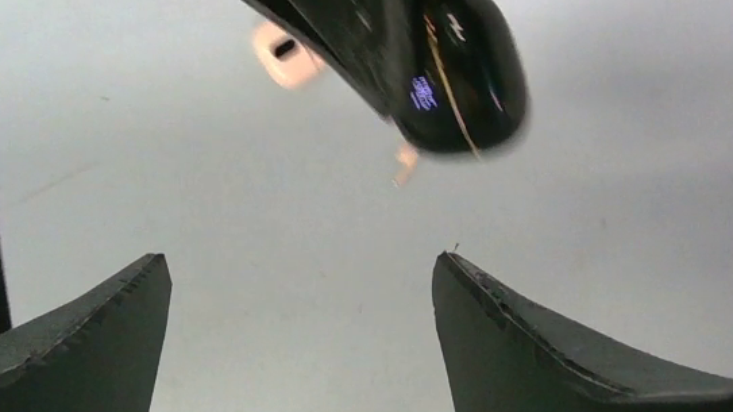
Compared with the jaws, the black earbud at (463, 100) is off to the right.
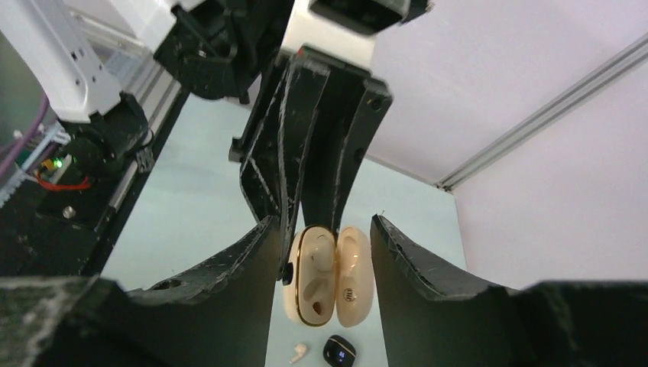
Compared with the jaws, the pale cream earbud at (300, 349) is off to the left.
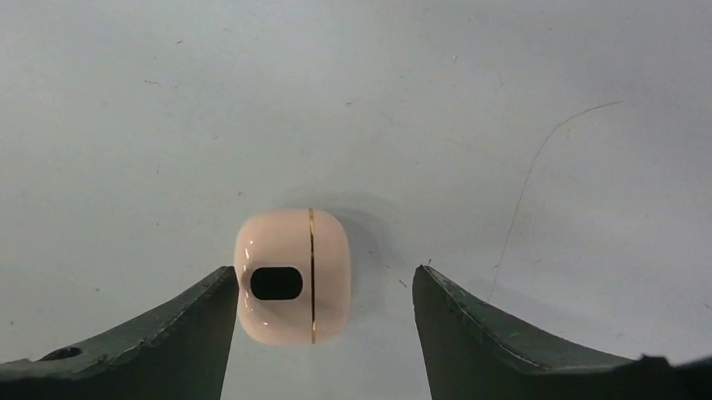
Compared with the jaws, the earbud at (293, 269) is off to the left.
